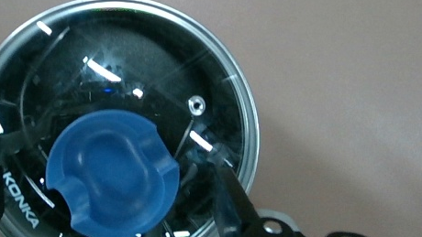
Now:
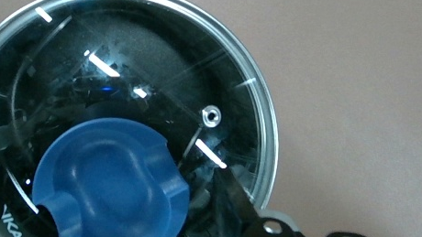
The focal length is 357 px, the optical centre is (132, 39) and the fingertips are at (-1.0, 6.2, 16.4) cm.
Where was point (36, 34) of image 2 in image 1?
[39, 45]
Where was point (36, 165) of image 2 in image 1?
[47, 158]
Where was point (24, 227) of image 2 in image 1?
[42, 219]
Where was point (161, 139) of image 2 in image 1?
[152, 125]
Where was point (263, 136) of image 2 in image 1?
[246, 122]
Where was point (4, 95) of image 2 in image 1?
[13, 103]
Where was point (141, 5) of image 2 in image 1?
[129, 13]
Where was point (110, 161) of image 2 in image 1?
[110, 148]
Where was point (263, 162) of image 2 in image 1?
[247, 144]
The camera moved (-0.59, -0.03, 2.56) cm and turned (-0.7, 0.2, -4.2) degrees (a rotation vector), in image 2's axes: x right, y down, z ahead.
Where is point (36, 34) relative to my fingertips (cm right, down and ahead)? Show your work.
Same point in image 1: (39, 45)
Lens distortion: small
Without the rotation = (39, 45) rotated by (0.7, -0.2, 4.2) degrees = (38, 34)
Disparity in x = 38 - 36 = 2 px, too small to triangulate
Depth by eye ≈ 19.7 cm
Right of the camera = (x - centre x) · depth / focal length = (36 - 132) · 19.7 / 357 = -5.3 cm
Down from the camera = (y - centre y) · depth / focal length = (34 - 39) · 19.7 / 357 = -0.3 cm
From the fingertips = (right, down, depth) - fingertips = (-5.3, -0.3, 19.7) - (-1.0, 6.2, 16.4) = (-4.3, -6.5, 3.3) cm
Would the fingertips close on that exact spot? no
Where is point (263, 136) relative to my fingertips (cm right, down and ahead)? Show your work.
Same point in image 1: (246, 122)
Lens distortion: small
Without the rotation = (246, 122) rotated by (0.7, -0.2, 4.2) degrees = (238, 125)
Disparity in x = 238 - 263 = -25 px
Pixels from centre = 238 - 132 = 106 px
Depth = (focal length · move right - pixels from centre · move ahead) / disparity = (357 · (-0.59) - 106 · 2.56) / (-25) = (-210.63 - 271.36) / (-25) = -481.99 / (-25) = 19.3 cm
Right of the camera = (x - centre x) · depth / focal length = (263 - 132) · 19.3 / 357 = 7.1 cm
Down from the camera = (y - centre y) · depth / focal length = (136 - 39) · 19.3 / 357 = 5.2 cm
From the fingertips = (right, down, depth) - fingertips = (7.1, 5.2, 19.3) - (-1.0, 6.2, 16.4) = (8.1, -1.0, 2.9) cm
Would the fingertips close on that exact spot? no
